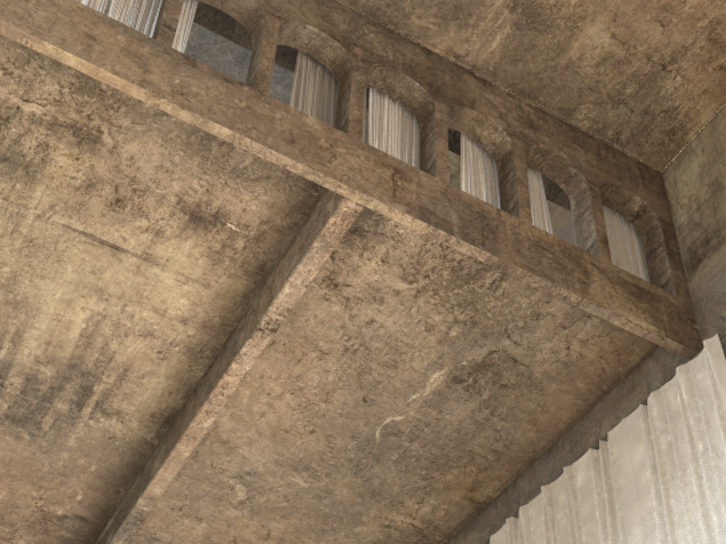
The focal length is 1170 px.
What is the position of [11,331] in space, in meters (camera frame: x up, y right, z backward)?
(-0.57, -3.50, -11.55)

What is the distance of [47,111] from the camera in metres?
9.96

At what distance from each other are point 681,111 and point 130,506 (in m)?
7.06

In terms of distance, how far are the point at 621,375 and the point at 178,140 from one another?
4.90 metres

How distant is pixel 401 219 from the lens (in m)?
9.88

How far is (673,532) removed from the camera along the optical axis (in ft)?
32.0

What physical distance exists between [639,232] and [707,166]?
2.89 feet

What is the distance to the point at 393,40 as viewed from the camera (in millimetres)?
11784

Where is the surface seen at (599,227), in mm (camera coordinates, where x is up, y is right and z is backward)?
(389, 2205, -11399)

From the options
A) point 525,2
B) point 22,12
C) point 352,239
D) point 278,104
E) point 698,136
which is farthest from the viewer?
point 698,136

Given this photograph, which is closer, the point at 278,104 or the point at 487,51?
the point at 278,104

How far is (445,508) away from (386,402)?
1859 mm

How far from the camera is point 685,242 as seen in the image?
11.9 meters

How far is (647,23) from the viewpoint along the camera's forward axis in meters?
11.9

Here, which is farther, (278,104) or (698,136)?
(698,136)

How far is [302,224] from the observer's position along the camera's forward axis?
1066cm

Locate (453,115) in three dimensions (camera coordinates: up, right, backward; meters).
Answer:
(1.45, 0.84, -11.65)

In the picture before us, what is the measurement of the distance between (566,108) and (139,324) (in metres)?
4.82

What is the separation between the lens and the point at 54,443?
12622mm

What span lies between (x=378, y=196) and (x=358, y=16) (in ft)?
8.71

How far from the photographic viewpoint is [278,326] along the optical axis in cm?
1070

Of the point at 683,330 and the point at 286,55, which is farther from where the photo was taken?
the point at 286,55

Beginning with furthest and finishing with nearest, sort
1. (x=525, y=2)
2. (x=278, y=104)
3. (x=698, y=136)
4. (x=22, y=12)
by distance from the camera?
1. (x=698, y=136)
2. (x=525, y=2)
3. (x=278, y=104)
4. (x=22, y=12)
